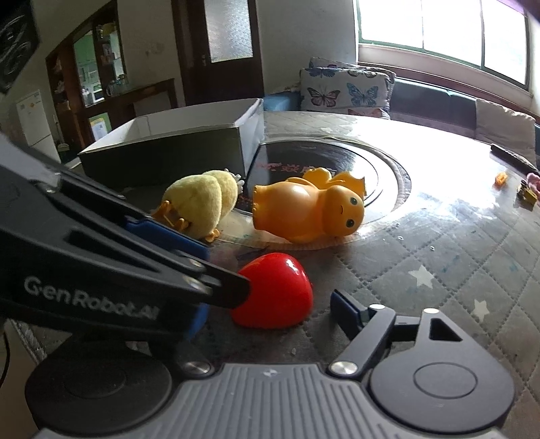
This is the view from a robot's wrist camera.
> Determine whether pixel column 366, row 49 is positioned farther from the camera than the orange plastic duck located at column 304, row 213. True or false?
true
> What depth would a depth sensor at the camera report for the yellow plush chick located at column 203, row 199? Use feet. Use a full sentence.
Seen from the camera, the yellow plush chick located at column 203, row 199 lies at a depth of 0.6 feet.
> does the open box located at column 169, row 152 sit closer to the lens than the glossy red heart-shaped toy located at column 273, row 294 does
True or false?
false
> Say the depth of pixel column 142, row 79. Use feet. Use a full sentence.
From the viewpoint of this photo, pixel column 142, row 79 is 6.9 feet away.
> Report the depth value at pixel column 112, row 54. Use feet. Use a full sentence.
Along the camera's viewing axis, pixel column 112, row 54 is 6.9 feet out.
